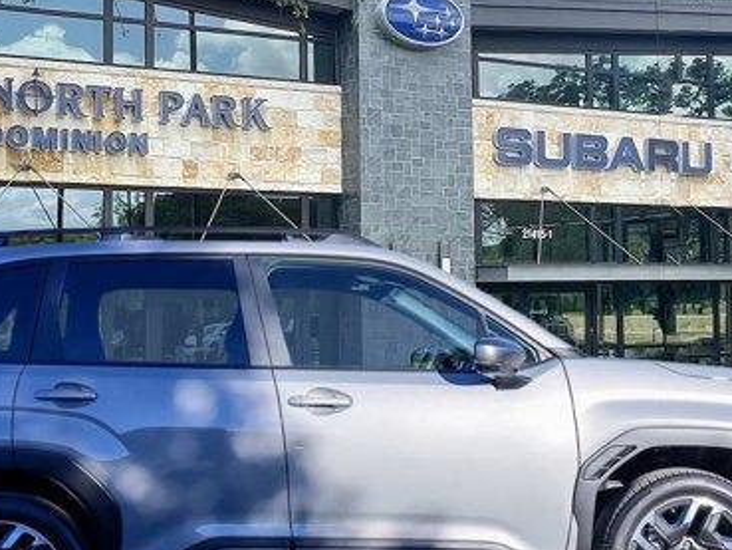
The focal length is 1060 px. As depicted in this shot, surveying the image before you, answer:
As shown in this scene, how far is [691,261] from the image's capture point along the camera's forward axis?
64.9 feet

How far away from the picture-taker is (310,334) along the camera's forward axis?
188 inches

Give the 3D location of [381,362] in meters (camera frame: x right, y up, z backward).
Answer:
(0.07, -0.39, -4.77)

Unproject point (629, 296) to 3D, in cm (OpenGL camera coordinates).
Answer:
(472, -40, -1923)

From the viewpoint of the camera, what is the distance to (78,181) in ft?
45.9

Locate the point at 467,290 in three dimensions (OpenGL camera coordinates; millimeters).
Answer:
(467, -75, -4936)

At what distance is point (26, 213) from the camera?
13.8 meters

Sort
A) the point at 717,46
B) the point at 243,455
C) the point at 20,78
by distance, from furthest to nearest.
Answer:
the point at 717,46 → the point at 20,78 → the point at 243,455

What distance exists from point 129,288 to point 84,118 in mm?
9830

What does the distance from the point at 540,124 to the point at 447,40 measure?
2336 mm

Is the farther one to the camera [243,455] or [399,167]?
[399,167]

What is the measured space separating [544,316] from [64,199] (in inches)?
339

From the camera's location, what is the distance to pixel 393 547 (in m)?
4.54

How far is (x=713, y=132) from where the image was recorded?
773 inches

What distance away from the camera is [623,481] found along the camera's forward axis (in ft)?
16.1

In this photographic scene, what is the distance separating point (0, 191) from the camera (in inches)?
533

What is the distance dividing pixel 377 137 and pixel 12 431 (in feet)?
39.9

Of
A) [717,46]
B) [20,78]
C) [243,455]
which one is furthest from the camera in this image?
[717,46]

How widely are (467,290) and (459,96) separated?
12451mm

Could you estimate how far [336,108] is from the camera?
1622cm

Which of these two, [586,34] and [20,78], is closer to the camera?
[20,78]

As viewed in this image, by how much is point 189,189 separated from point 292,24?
129 inches
